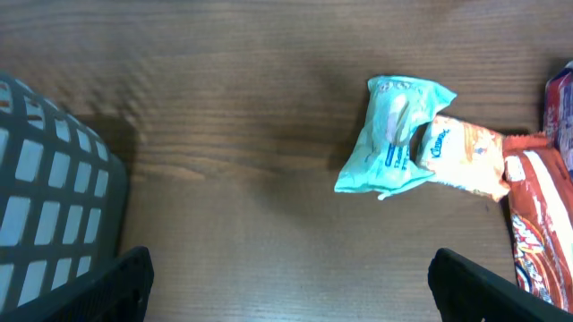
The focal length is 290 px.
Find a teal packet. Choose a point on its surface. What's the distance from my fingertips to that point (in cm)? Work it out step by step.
Where the fingertips would meet: pixel (285, 264), depth ≈ 9.5 cm
Teal packet: pixel (408, 98), depth ≈ 24.0 cm
Forward = object depth − fingertip depth = 24.0 − 9.5 = 14.5 cm
Right of the fingertips ≈ 10.1 cm
Down from the fingertips ≈ -8.6 cm
Distance = √(forward² + right² + down²) = √(14.5² + 10.1² + (-8.6)²) = 19.7 cm
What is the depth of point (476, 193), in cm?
25.5
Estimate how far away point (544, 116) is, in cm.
25.4
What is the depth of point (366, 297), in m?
0.242
